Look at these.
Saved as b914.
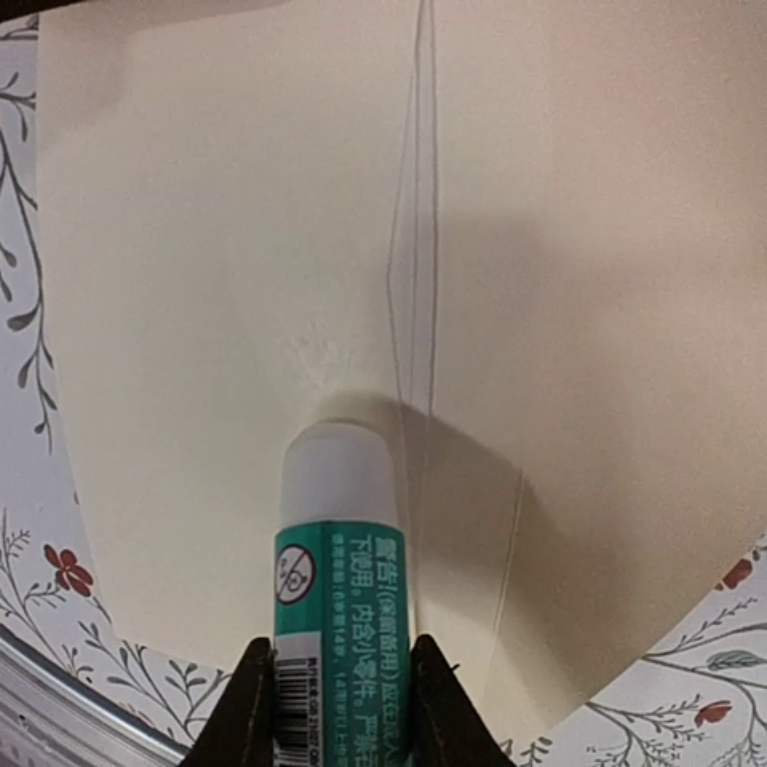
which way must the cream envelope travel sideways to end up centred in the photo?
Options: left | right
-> left
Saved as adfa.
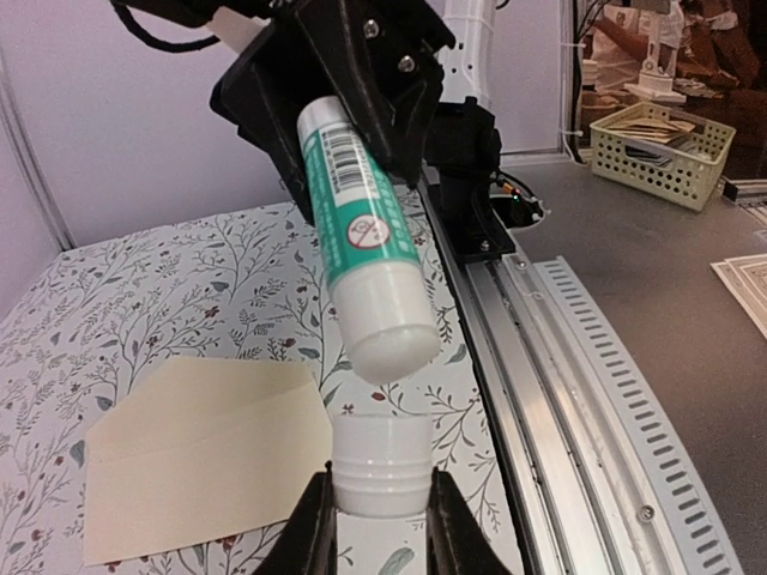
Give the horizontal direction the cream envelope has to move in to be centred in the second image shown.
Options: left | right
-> right
